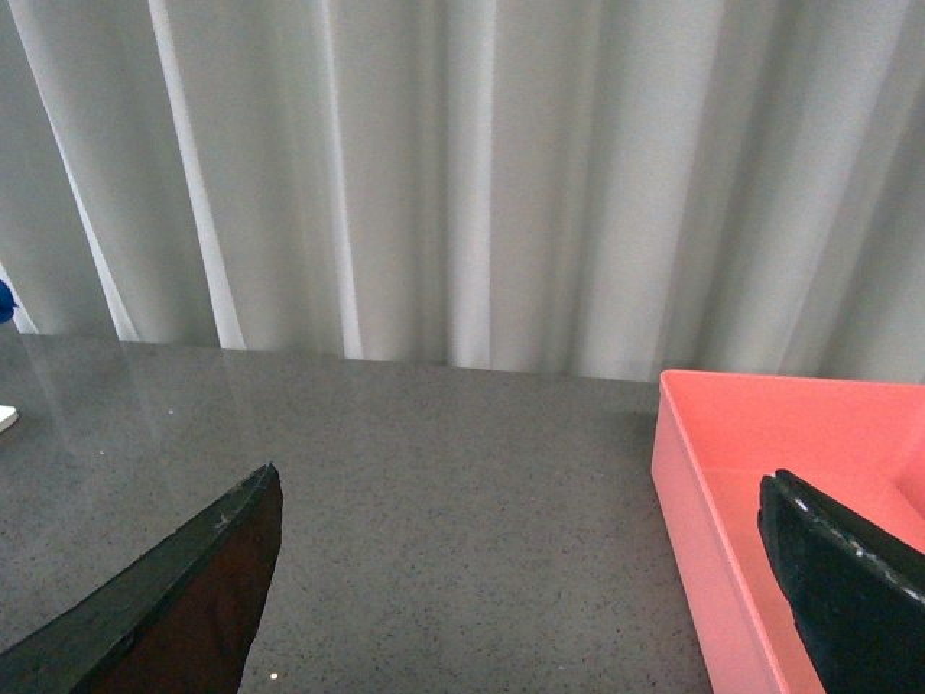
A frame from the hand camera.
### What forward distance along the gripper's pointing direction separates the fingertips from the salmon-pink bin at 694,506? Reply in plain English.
Roughly 21.8 centimeters ahead of the tips.

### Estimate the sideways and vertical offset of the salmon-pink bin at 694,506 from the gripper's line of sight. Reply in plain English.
That's 15.3 centimeters right and 22.2 centimeters down.

